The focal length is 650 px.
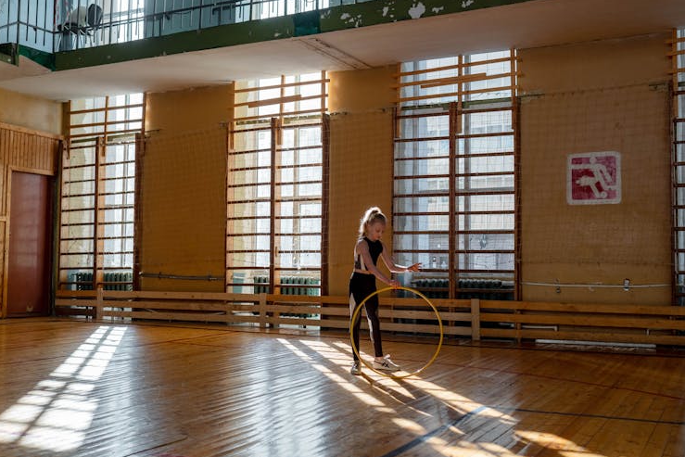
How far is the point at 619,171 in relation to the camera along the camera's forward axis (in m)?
7.99

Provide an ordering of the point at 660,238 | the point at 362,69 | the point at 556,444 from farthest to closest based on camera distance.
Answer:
the point at 362,69 > the point at 660,238 > the point at 556,444

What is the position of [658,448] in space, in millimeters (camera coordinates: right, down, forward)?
(1638, 1138, 3343)

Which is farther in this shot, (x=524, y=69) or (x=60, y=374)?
(x=524, y=69)

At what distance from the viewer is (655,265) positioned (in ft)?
25.6

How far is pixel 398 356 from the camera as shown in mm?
6918

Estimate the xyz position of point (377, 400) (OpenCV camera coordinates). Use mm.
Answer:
(248, 1212, 4539)

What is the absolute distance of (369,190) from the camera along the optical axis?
937 centimetres

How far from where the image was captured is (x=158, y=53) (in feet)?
30.4

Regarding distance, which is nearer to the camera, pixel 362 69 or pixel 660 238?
pixel 660 238

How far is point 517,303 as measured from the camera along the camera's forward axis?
8238 mm

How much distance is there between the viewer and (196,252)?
10.6 m

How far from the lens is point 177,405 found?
4320 millimetres

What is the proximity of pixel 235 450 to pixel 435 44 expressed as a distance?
6613 millimetres

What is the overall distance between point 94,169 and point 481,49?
24.1 ft

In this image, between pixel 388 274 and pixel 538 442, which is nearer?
pixel 538 442

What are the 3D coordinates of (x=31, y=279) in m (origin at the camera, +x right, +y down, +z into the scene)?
(-5.56, 0.91, 11.58)

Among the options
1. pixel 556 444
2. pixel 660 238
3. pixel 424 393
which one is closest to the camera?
pixel 556 444

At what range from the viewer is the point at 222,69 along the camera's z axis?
32.5 feet

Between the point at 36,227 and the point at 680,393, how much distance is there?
1066 cm

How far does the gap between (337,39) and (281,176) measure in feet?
8.33

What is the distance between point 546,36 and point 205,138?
18.3 feet

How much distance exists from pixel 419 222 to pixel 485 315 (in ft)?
5.22
